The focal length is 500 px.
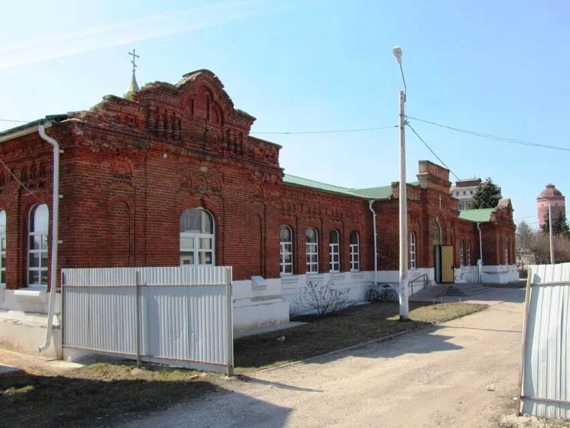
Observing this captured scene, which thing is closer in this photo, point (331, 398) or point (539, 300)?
point (539, 300)

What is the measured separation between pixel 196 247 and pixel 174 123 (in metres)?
3.21

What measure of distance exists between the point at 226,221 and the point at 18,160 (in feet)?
17.3

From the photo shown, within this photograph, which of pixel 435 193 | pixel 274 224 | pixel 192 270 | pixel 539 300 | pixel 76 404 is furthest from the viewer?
pixel 435 193

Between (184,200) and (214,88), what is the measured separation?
3172 mm

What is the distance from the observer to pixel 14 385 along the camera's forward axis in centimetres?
817

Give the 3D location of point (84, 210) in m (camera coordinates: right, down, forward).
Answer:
(-4.12, -0.08, 10.21)

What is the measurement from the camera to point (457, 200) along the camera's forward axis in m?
32.0

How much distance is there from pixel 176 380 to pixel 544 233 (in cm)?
7170

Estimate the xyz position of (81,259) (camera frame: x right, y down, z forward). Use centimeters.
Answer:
(-419, 94, 1020)

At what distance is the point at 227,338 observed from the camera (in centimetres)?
809

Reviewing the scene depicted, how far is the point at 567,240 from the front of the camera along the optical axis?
6269 centimetres

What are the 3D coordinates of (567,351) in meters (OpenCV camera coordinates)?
(3.20, 1.56, 5.61)

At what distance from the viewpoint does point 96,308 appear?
9852mm

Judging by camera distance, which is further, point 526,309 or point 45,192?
point 45,192

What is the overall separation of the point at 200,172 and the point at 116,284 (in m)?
4.17

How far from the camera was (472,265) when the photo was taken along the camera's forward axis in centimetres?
3566

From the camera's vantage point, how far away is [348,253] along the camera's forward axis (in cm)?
2256

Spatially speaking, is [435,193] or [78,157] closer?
[78,157]

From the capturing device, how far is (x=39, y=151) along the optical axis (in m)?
11.1

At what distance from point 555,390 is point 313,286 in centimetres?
1386

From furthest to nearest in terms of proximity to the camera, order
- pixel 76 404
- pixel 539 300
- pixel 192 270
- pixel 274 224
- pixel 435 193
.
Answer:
pixel 435 193, pixel 274 224, pixel 192 270, pixel 76 404, pixel 539 300

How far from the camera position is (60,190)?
34.1ft
